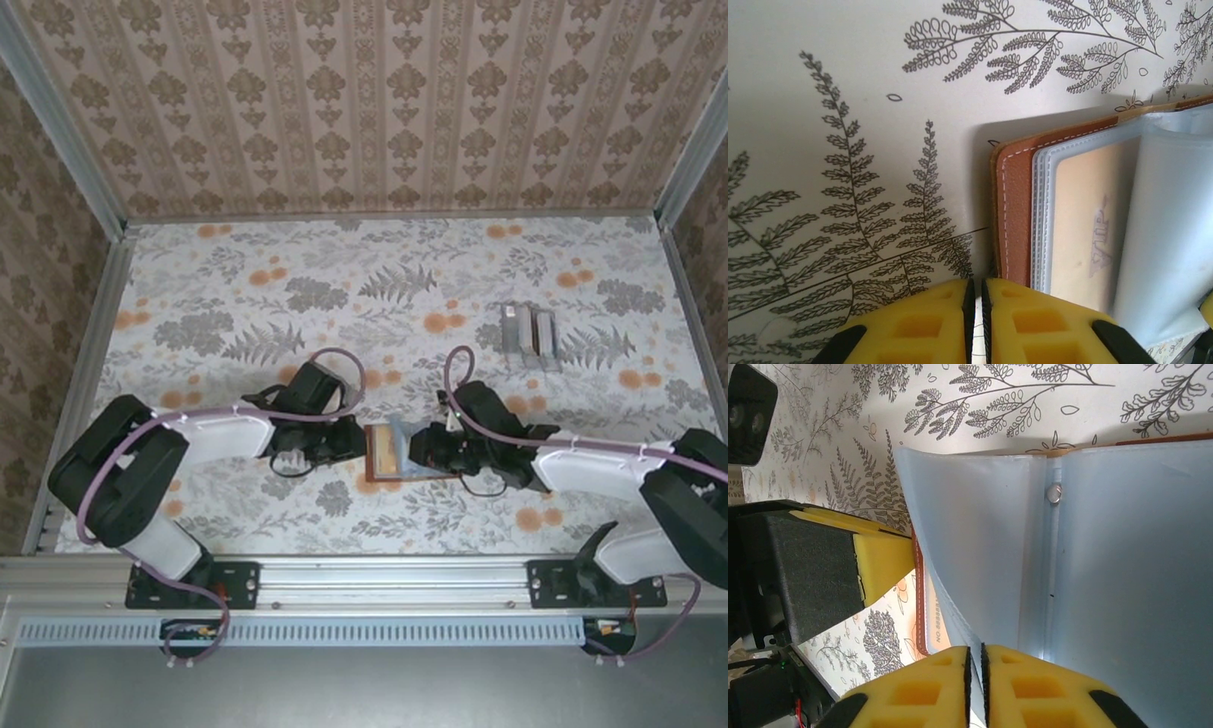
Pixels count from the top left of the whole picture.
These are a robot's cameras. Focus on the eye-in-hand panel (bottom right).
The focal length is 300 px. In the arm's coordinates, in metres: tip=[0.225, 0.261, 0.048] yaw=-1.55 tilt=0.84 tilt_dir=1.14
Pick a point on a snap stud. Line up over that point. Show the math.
Snap stud: pixel (1054, 493)
Spot straight below the gripper: (1031, 630)
Offset right in the image ≈ 0.008 m
Offset up in the image ≈ 0.052 m
Image right, in the arm's axes = (cos(yaw), sin(yaw)) = (cos(-1.55), sin(-1.55)) = (0.021, -1.000)
Image up, in the arm's axes = (-sin(yaw), cos(yaw)) = (1.000, 0.021)
Move = offset right × image right + offset up × image up = 0.008 × (0.021, -1.000) + 0.052 × (1.000, 0.021) = (0.052, -0.007) m
New position = tip + move = (0.225, 0.261) + (0.052, -0.007) = (0.277, 0.254) m
Length of the move = √(0.052² + (-0.007)²) = 0.052 m
Lined up before the move (within 0.02 m)? 0.052 ≥ 0.02, so no
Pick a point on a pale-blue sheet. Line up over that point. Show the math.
Pale-blue sheet: pixel (970, 538)
Spot straight below the gripper: (1031, 630)
Offset right in the image ≈ -0.024 m
Offset up in the image ≈ 0.036 m
Image right, in the arm's axes = (cos(yaw), sin(yaw)) = (cos(-1.55), sin(-1.55)) = (0.021, -1.000)
Image up, in the arm's axes = (-sin(yaw), cos(yaw)) = (1.000, 0.021)
Move = offset right × image right + offset up × image up = -0.024 × (0.021, -1.000) + 0.036 × (1.000, 0.021) = (0.035, 0.025) m
New position = tip + move = (0.225, 0.261) + (0.035, 0.025) = (0.260, 0.286) m
Length of the move = √(0.035² + 0.025²) = 0.043 m
Lined up before the move (within 0.02 m)? 0.043 ≥ 0.02, so no
